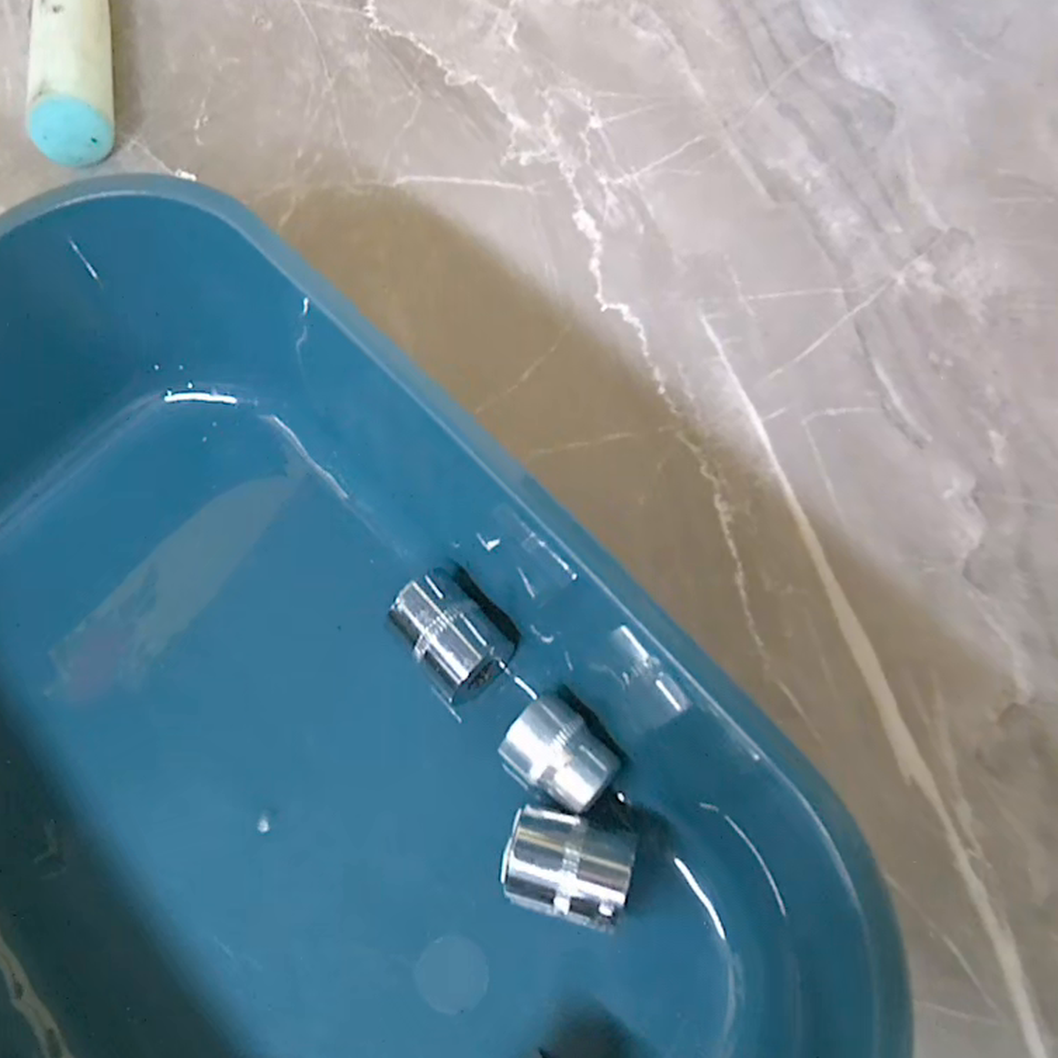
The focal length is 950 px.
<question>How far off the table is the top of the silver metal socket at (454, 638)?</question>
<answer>2.2 centimeters</answer>
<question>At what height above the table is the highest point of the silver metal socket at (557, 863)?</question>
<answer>2.1 centimeters</answer>
